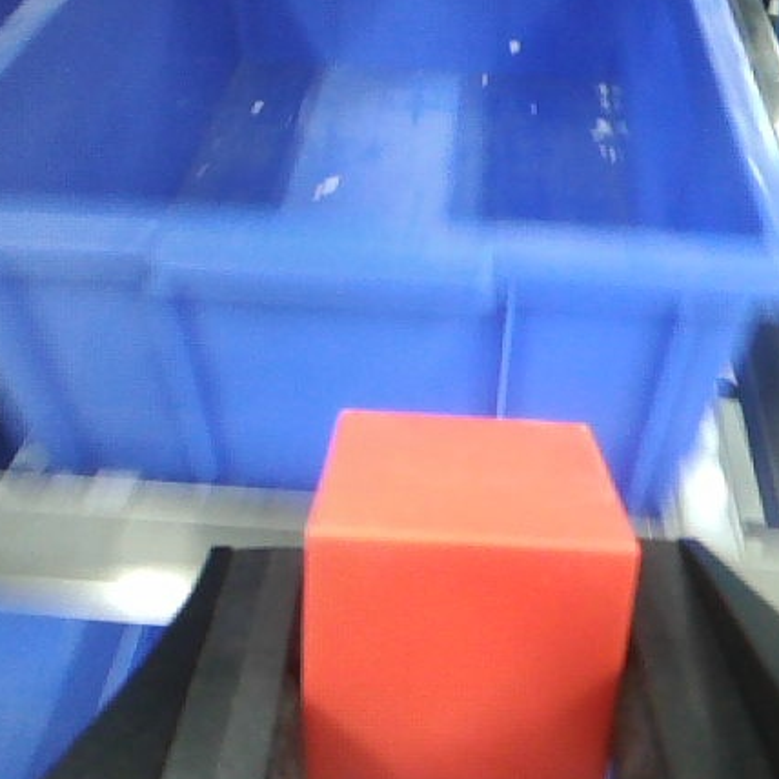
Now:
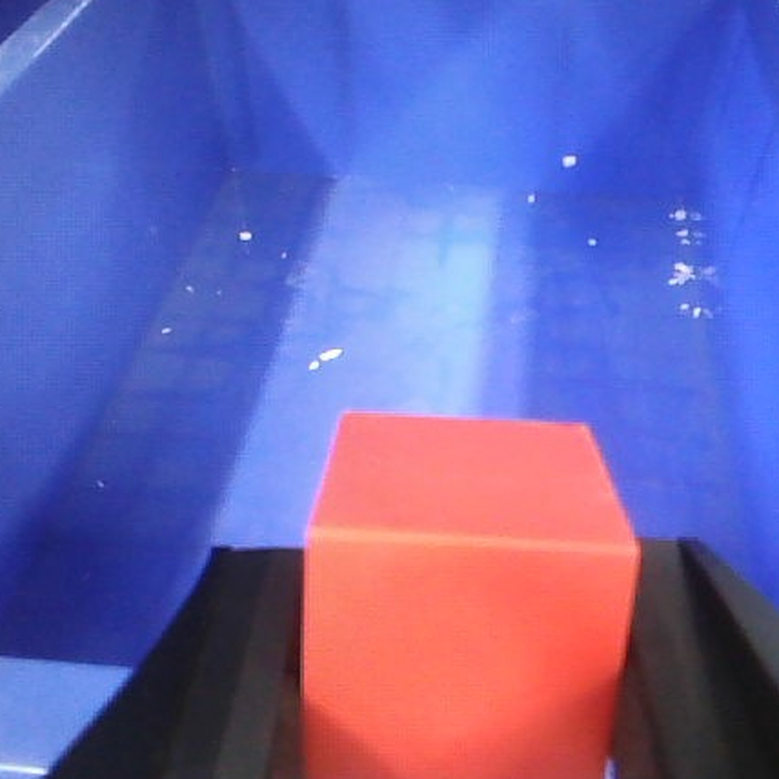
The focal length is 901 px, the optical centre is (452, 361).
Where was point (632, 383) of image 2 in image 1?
[563, 201]
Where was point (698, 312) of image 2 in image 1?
[613, 153]
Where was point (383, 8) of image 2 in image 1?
out of view
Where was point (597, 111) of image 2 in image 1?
[535, 5]
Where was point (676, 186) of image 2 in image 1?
[598, 67]
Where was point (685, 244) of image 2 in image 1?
[605, 108]
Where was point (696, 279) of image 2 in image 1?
[612, 132]
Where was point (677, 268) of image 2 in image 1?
[599, 124]
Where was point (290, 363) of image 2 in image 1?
[303, 189]
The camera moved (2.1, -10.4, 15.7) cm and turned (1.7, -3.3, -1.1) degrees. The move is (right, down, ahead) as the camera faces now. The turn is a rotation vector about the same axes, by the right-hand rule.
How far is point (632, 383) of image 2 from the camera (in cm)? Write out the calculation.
In image 1: (563, 201)
Lens distortion: small
With the camera's turn undone = (563, 201) rotated by (-1.7, 3.3, 1.1) degrees = (618, 230)
Shift in y = 230 - 383 = -153 px
Pixels from centre = 230 - 361 = -131 px
Depth = (focal length * move down - pixels from centre * move ahead) / shift = (901 * (-10.4) - (-131) * 15.7) / (-153) = (-9370.4 - (-2056.7)) / (-153) = -7313.7 / (-153) = 47.8 cm
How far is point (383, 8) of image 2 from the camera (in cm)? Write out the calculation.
In image 1: out of view, so can't triangulate
Depth by eye ~ 54.8 cm
